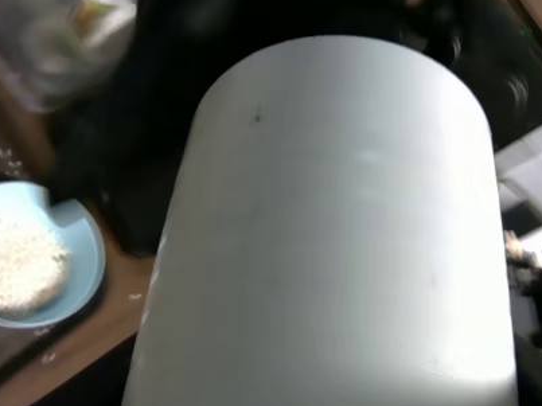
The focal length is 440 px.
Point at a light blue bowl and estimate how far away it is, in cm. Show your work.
Pixel: (4, 196)
Edges: (18, 182), (18, 327)
Apparent size = 327 - 182 = 145 px
True size ≈ 12.5 cm
Depth = focal length · true size / apparent size = 440 · 12.5 / 145 = 37.9 cm
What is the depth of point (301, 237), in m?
0.064
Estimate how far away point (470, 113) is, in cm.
8.6
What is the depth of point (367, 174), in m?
0.068
